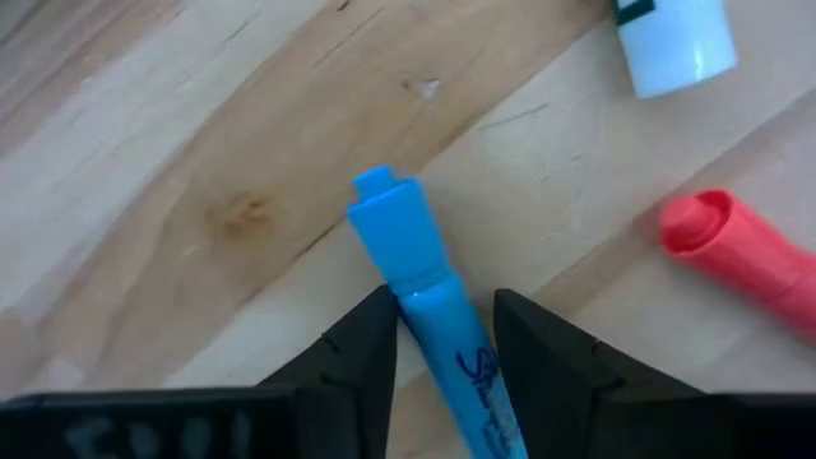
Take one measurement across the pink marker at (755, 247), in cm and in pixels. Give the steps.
Physical size ≈ 1.7 cm
Endpoints: (731, 288), (770, 224)
Size in the image = sqrt((770 - 731)^2 + (288 - 224)^2) = 75 px
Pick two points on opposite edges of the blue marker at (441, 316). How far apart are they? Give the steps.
Physical size ≈ 1.7 cm
Endpoints: (410, 330), (472, 303)
Size in the image = sqrt((472 - 410)^2 + (330 - 303)^2) = 68 px
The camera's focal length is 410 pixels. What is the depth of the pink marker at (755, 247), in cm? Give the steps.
Depth = focal length * physical size / size in the image = 410 * 1.7 / 75 = 9.3 cm
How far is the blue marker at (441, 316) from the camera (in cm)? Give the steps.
Depth = focal length * physical size / size in the image = 410 * 1.7 / 68 = 10.2 cm
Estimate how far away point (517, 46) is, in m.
0.099
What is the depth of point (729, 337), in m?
0.116
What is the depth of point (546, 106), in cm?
10.2
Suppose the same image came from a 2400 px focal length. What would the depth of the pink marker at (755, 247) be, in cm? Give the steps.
Depth = focal length * physical size / size in the image = 2400 * 1.7 / 75 = 54.4 cm
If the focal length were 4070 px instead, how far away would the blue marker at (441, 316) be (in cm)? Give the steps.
Depth = focal length * physical size / size in the image = 4070 * 1.7 / 68 = 101.8 cm
